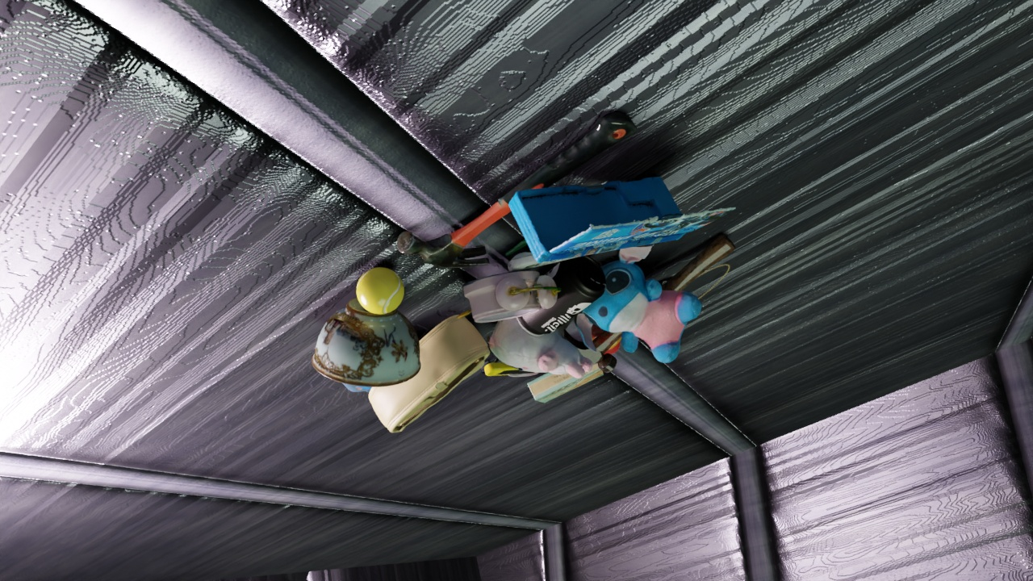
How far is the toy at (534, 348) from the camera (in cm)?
125.2
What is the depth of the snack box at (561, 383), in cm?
149.5
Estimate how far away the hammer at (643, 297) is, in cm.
126.7
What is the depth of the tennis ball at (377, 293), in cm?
102.6
